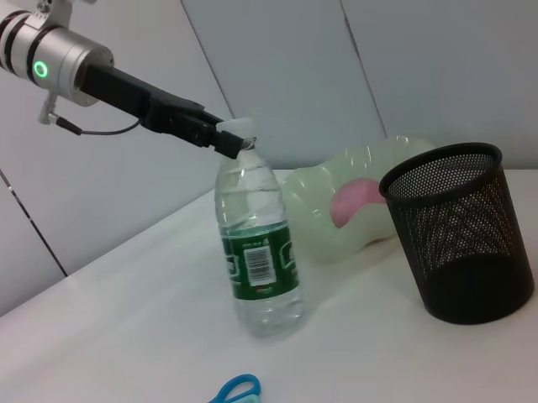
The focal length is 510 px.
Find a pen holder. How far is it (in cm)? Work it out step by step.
Pixel: (462, 243)
Edges: (434, 149), (478, 323)
Size in pixels = sqrt((478 - 434)^2 + (323 - 149)^2) = 179 px
Physical size ≈ 13.0 cm
Distance from the camera = focal length * physical size / size in pixels = 510 * 13.0 / 179 = 37.0 cm
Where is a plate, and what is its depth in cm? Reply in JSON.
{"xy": [311, 211], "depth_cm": 63.3}
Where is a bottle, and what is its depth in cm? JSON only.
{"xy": [259, 253], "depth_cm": 42.2}
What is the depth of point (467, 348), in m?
0.337
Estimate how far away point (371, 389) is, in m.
0.338
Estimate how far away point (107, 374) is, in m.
0.497
